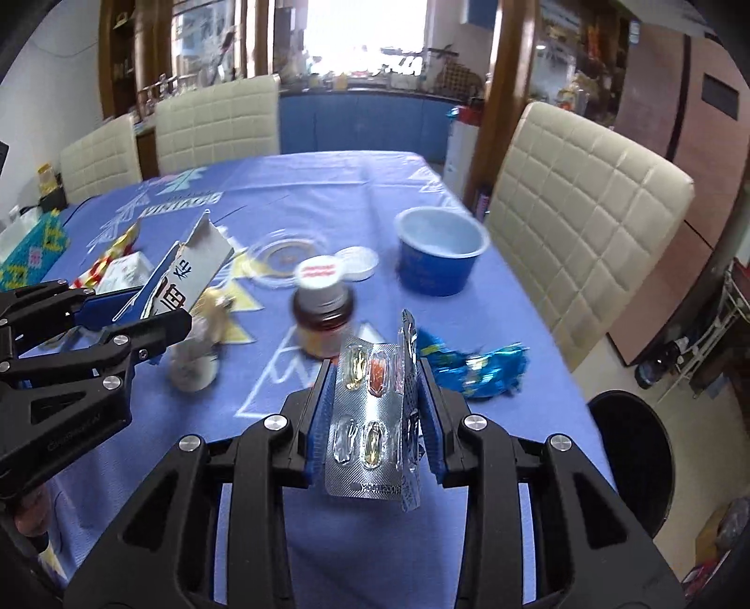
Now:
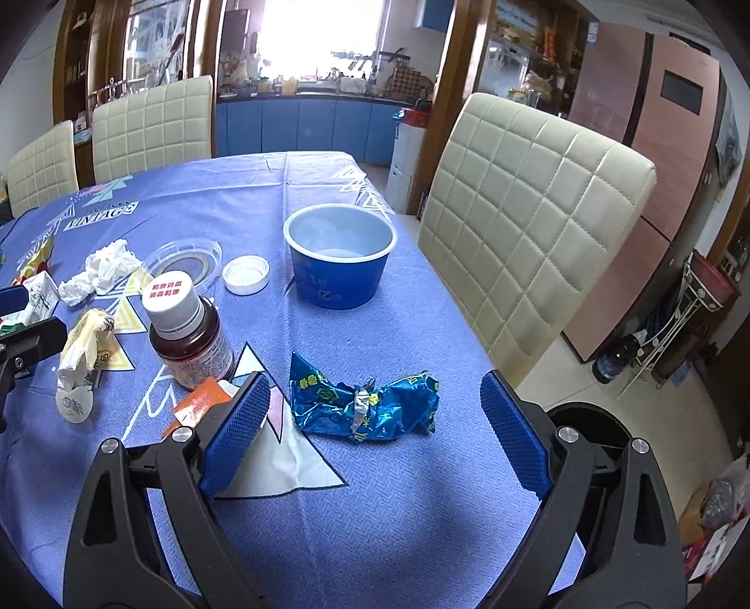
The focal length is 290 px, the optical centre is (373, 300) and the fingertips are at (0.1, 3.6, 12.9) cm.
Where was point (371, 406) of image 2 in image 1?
[482, 367]
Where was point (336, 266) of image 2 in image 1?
[447, 260]
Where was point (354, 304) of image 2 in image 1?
[451, 292]
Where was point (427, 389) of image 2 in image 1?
[519, 355]
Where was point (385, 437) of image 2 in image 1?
[484, 394]
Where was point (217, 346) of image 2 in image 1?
[349, 322]
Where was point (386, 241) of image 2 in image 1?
[479, 241]
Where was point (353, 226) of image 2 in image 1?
[447, 226]
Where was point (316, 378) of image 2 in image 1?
[435, 347]
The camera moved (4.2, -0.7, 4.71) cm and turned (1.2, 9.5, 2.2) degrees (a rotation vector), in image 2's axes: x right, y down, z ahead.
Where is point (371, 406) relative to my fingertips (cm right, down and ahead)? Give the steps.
In image 1: (482, 367)
Lens distortion: too large to triangulate
Depth by eye ~ 13.5 cm
Right of the camera ~ -0.1 cm
Down from the camera ~ 5.2 cm
From the fingertips = (right, down, depth) - fingertips = (-0.1, 5.2, 13.5) - (0.1, 3.6, 12.9) = (-0.2, 1.6, 0.6) cm
Would the fingertips close on that exact spot? maybe
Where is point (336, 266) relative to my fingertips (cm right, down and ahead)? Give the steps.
In image 1: (447, 260)
Lens distortion: small
Without the rotation = (447, 260) rotated by (-1.2, -9.5, -2.2) degrees = (396, 265)
Shift in x = 396 - 336 = 60 px
Pixels from centre = 396 - 373 = 23 px
Depth = (focal length * move right - pixels from centre * move ahead) / shift = (290 * 4.2 - 23 * 4.71) / 60 = (1218 - 108.33) / 60 = 1109.67 / 60 = 18.5 cm
Right of the camera = (x - centre x) * depth / focal length = (336 - 373) * 18.5 / 290 = -2.4 cm
Down from the camera = (y - centre y) * depth / focal length = (266 - 300) * 18.5 / 290 = -2.2 cm
From the fingertips = (right, down, depth) - fingertips = (-2.4, -2.2, 18.5) - (0.1, 3.6, 12.9) = (-2.5, -5.8, 5.6) cm
Would the fingertips close on that exact spot? no
